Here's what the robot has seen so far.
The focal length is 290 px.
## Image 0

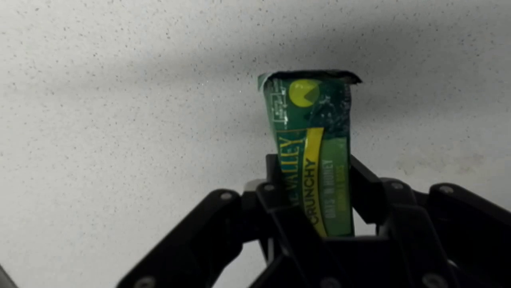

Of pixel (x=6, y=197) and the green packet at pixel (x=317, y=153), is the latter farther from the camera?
No.
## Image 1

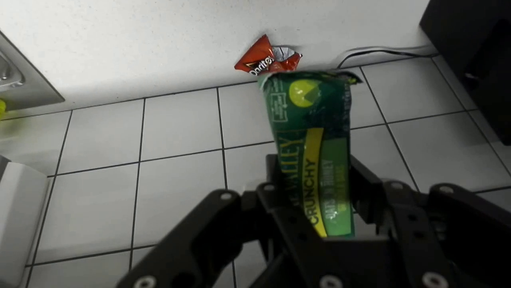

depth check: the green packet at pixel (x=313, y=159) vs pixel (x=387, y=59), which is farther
Pixel (x=387, y=59).
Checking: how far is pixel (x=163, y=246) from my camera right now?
90 millimeters.
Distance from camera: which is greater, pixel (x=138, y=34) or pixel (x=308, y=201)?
Pixel (x=138, y=34).
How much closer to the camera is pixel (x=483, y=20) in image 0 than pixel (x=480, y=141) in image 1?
335 millimeters.
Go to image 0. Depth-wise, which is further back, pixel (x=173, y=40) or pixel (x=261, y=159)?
Pixel (x=261, y=159).
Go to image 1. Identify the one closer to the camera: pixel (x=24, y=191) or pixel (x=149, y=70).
Pixel (x=24, y=191).
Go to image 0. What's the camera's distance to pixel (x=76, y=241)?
473 millimeters.
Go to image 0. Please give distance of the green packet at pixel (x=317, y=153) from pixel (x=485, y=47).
351 millimeters.
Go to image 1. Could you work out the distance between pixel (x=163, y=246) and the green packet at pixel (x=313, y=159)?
79 millimeters.
